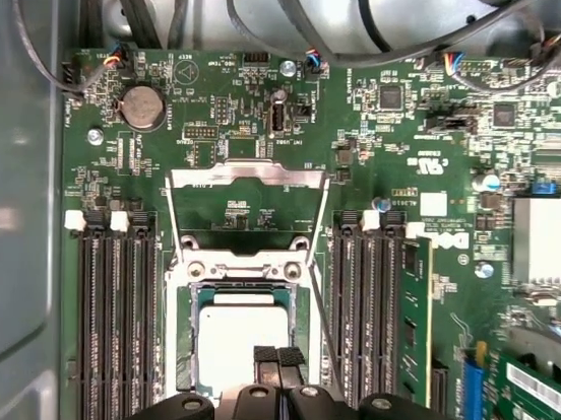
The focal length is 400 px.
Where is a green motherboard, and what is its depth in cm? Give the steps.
Position in the image: (223, 151)
Edge pixels: (63, 240), (514, 240)
Apparent size = 514 - 63 = 451 px
True size ≈ 22.5 cm
Distance from the camera = focal length · true size / apparent size = 400 · 22.5 / 451 = 20.0 cm
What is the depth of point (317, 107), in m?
0.200
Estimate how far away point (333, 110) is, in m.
0.200
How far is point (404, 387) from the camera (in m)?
0.187
